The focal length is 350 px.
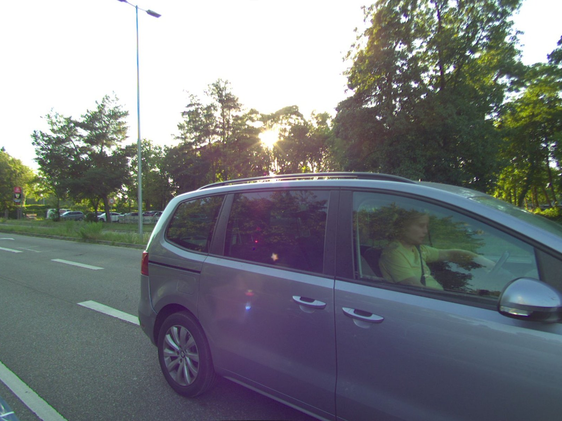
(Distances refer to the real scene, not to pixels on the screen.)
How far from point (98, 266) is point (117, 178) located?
3142 cm

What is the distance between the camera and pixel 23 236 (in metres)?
20.3

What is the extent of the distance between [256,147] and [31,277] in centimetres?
4039

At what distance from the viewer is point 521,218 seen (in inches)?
66.2

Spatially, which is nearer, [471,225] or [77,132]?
[471,225]

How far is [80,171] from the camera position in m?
40.0

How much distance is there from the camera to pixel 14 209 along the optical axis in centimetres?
6377

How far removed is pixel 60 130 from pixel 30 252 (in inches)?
1199

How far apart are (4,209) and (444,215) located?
266 ft

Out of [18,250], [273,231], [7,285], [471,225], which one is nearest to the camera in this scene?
[471,225]

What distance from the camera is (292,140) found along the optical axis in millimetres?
45398

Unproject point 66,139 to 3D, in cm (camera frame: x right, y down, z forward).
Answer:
(-2394, -770, 3755)

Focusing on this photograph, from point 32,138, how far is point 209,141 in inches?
851

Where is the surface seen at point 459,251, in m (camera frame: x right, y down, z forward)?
(1.44, 0.32, 2.94)

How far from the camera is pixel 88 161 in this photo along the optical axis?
1583 inches

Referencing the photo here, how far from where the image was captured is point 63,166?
36.0m

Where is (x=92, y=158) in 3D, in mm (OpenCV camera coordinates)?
(-21455, -5814, 38556)

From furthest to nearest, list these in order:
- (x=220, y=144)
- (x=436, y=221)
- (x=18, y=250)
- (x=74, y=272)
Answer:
(x=220, y=144) > (x=18, y=250) > (x=74, y=272) > (x=436, y=221)

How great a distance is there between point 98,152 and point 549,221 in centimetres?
4302

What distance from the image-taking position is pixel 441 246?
290cm

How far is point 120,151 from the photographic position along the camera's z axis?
133 feet

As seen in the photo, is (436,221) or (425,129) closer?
(436,221)

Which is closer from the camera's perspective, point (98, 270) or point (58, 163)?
point (98, 270)
